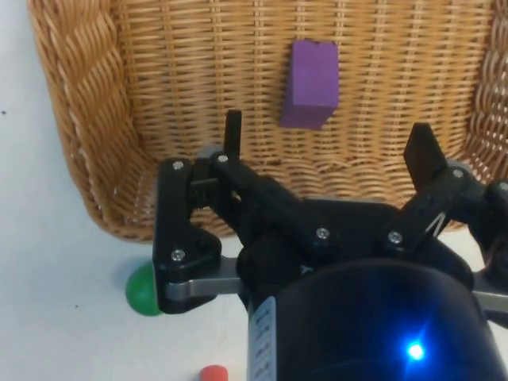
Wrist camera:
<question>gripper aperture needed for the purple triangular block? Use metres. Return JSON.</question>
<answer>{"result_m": 0.03}</answer>
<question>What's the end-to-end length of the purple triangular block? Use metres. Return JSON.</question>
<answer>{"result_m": 0.06}</answer>
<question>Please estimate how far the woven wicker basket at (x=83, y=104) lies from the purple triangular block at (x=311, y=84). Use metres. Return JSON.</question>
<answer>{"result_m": 0.13}</answer>
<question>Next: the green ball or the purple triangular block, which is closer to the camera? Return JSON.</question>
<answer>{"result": "purple triangular block"}</answer>
